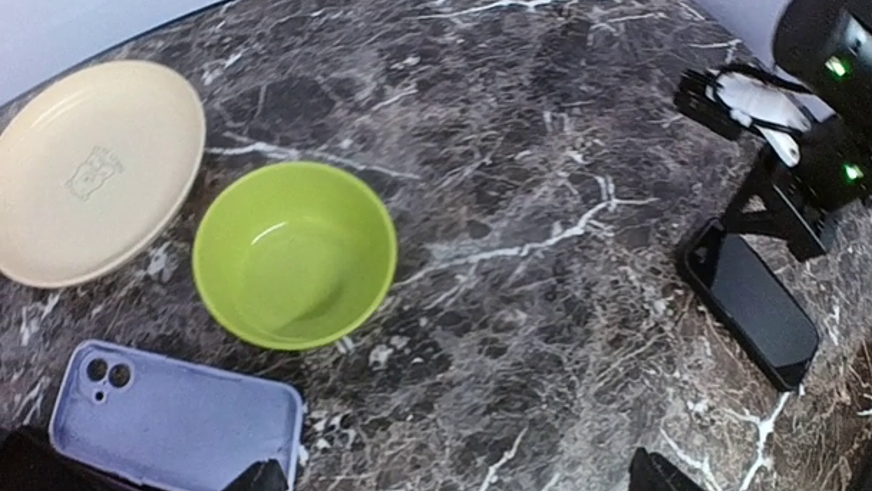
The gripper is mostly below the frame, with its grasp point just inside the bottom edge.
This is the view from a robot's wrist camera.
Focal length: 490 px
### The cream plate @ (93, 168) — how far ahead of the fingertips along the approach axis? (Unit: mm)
To be level with the cream plate @ (93, 168), the gripper must still advance 234 mm.

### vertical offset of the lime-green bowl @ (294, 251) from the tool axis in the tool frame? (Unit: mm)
The up/down move of the end effector in its own frame that lines it up with the lime-green bowl @ (294, 251) is 47 mm down.

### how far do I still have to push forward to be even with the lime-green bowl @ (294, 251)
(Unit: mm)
For the fingertips to be even with the lime-green bowl @ (294, 251), the arm must advance 202 mm.

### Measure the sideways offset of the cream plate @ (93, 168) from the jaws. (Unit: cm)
The lateral offset of the cream plate @ (93, 168) from the gripper fingertips is 27.2 cm to the left.

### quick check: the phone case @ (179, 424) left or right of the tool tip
The phone case @ (179, 424) lies to the gripper's left.

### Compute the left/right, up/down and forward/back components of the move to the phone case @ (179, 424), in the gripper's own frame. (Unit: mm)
In gripper coordinates, the offset from the fingertips to the phone case @ (179, 424) is 157 mm to the left, 114 mm down and 110 mm forward.

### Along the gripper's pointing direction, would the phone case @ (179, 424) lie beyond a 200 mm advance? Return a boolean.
False

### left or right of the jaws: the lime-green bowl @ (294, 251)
Relative to my fingers, the lime-green bowl @ (294, 251) is on my left.

